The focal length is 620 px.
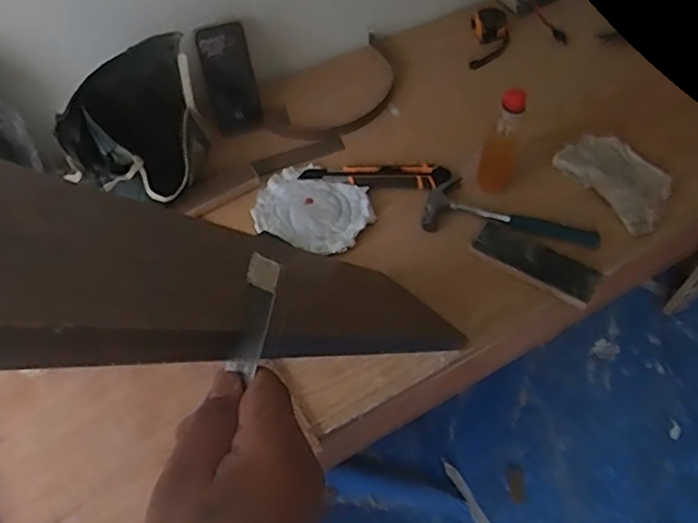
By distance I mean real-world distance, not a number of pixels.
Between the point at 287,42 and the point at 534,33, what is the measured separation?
463mm

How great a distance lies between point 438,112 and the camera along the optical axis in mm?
1059

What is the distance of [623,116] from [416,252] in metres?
0.443

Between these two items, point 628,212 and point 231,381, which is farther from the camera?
point 628,212

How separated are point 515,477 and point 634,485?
0.240 m

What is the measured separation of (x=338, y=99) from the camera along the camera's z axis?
1025 mm

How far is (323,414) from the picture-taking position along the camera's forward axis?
757 millimetres

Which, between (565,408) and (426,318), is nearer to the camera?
(426,318)

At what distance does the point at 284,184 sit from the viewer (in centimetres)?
95.1

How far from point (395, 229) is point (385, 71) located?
1.017ft

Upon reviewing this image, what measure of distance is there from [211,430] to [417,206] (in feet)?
2.230

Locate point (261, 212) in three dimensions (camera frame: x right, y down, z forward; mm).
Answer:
(-132, -74, 930)

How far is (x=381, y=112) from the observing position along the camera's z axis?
3.410 feet

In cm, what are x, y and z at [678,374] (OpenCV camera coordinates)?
(79.0, 27.1, 147.9)

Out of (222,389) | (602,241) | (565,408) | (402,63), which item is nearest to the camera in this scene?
(222,389)

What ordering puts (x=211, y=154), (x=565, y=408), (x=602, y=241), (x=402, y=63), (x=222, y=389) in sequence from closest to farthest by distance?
(x=222, y=389) < (x=602, y=241) < (x=211, y=154) < (x=402, y=63) < (x=565, y=408)

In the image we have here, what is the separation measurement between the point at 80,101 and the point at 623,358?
1258 mm

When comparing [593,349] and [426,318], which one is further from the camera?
[593,349]

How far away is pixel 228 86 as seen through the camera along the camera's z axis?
38.90 inches

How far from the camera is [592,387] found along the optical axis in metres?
1.399

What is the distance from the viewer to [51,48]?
2.751 feet

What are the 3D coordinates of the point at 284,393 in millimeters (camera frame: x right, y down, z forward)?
(-31, 64, 300)

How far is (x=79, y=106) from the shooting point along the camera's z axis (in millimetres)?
775
